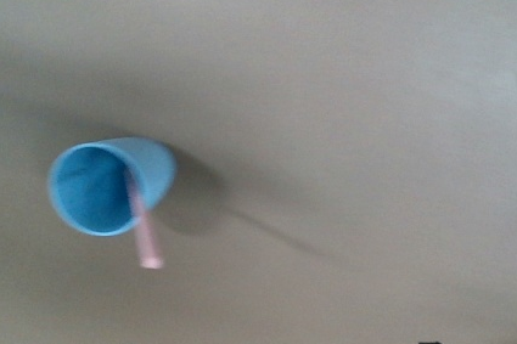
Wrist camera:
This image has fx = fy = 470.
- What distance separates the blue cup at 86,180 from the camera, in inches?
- 16.3 inches from the camera.
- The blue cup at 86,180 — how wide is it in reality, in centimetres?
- About 10.1 centimetres.
